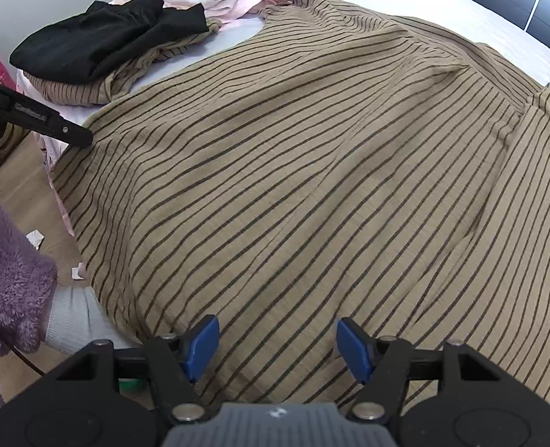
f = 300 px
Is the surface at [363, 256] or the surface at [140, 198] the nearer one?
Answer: surface at [363, 256]
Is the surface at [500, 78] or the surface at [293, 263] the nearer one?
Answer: surface at [293, 263]
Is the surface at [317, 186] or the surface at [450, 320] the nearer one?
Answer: surface at [450, 320]
